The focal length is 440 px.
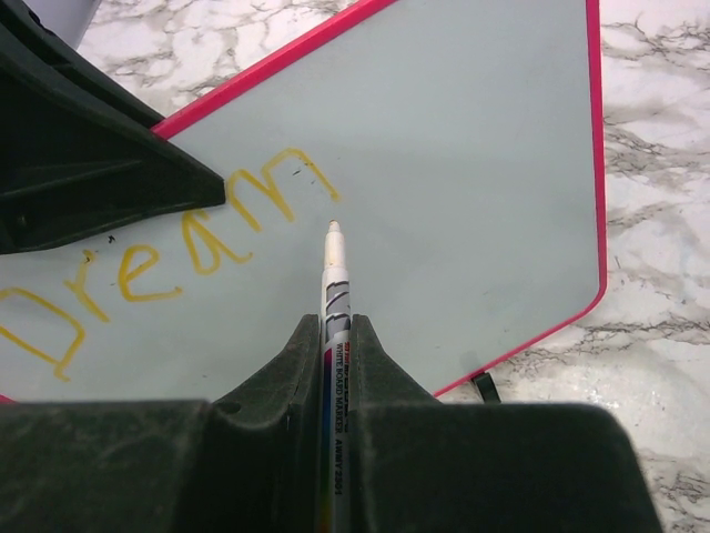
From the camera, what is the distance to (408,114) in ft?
0.635

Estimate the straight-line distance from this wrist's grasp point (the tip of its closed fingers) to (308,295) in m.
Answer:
0.095

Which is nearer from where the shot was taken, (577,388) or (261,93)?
(261,93)

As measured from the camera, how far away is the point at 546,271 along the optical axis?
0.295 metres

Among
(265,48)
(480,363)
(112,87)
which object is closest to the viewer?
(112,87)

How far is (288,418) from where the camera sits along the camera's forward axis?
0.070 m

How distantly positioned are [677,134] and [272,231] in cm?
38.8

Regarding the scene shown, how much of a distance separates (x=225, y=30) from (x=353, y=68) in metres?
0.470

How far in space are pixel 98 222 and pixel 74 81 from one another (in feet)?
0.167

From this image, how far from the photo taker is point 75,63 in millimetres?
154

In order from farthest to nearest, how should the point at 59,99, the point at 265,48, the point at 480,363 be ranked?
the point at 265,48, the point at 480,363, the point at 59,99

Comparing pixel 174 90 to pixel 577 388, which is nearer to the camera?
pixel 577 388

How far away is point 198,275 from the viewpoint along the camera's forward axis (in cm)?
21.0

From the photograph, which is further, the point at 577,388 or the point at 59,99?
the point at 577,388

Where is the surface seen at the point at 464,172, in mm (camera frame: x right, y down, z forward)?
(54, -49, 222)

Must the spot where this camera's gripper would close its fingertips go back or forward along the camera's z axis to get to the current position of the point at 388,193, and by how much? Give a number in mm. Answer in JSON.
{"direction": "forward", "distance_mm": 67}

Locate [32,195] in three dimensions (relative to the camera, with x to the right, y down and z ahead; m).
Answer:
(-0.117, -0.026, 0.154)

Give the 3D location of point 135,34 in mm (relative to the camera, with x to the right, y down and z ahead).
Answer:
(-304, -320, 588)

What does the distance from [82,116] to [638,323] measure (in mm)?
393

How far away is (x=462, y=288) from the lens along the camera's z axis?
279mm

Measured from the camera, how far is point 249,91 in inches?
6.65

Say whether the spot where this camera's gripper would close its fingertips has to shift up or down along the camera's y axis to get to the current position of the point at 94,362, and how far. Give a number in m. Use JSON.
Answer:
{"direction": "down", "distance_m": 0.029}

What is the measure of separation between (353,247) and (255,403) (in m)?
0.159

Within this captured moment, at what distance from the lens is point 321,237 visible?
22.0 cm

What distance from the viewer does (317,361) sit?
0.112m

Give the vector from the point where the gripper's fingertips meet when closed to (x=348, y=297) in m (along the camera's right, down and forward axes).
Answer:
(0.003, -0.010, 0.000)

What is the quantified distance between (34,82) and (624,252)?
1.330 ft
